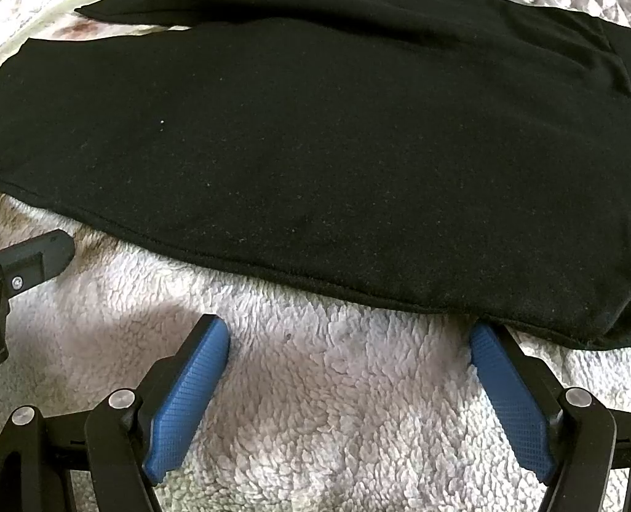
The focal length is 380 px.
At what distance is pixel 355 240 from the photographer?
0.414 ft

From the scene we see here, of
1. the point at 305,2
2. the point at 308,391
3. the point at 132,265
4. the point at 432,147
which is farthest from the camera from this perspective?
the point at 305,2

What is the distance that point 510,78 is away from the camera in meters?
0.187

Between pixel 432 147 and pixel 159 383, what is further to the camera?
pixel 432 147

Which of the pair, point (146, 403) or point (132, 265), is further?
point (132, 265)

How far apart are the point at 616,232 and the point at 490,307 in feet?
0.234

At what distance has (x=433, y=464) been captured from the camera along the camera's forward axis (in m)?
0.090

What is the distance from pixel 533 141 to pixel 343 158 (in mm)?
92

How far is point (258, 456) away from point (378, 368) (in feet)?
0.144

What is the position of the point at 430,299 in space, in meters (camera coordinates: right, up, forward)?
(0.035, -0.014, 0.112)

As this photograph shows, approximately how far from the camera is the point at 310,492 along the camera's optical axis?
89mm

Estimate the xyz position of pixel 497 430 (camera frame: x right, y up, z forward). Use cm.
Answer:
(5.1, -5.2, 9.3)

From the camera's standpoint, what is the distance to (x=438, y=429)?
0.314 feet

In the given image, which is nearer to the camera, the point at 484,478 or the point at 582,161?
the point at 484,478

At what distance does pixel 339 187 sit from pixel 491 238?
5.9cm

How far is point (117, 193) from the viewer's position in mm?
147

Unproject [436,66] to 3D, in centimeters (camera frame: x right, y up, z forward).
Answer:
(7.0, 11.2, 19.5)

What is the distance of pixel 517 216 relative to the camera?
126mm

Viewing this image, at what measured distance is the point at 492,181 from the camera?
0.454ft

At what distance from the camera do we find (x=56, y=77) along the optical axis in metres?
0.223

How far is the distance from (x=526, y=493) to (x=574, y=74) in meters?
0.250

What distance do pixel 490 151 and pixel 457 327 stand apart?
0.084 m

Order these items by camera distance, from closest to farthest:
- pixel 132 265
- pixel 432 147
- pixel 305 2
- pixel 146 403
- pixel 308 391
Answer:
pixel 146 403
pixel 308 391
pixel 132 265
pixel 432 147
pixel 305 2
